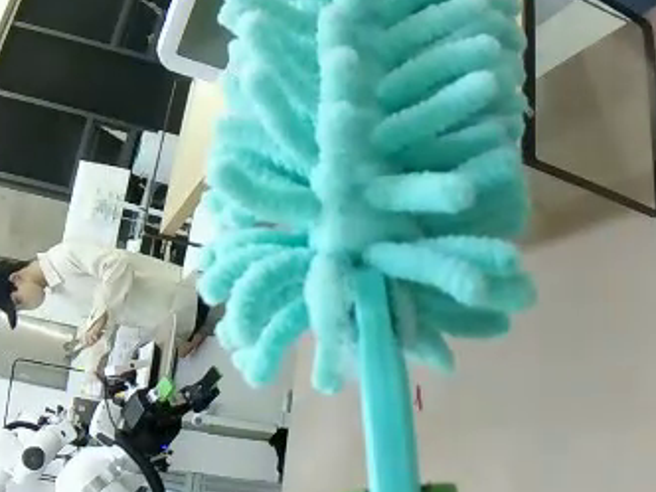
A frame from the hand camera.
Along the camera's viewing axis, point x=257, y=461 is 346.0 cm out.
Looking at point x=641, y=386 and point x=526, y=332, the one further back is point x=526, y=332.
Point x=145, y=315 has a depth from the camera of 260.1 cm.
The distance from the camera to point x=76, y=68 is 650.0 cm.
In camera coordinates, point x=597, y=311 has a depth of 60.9 cm.
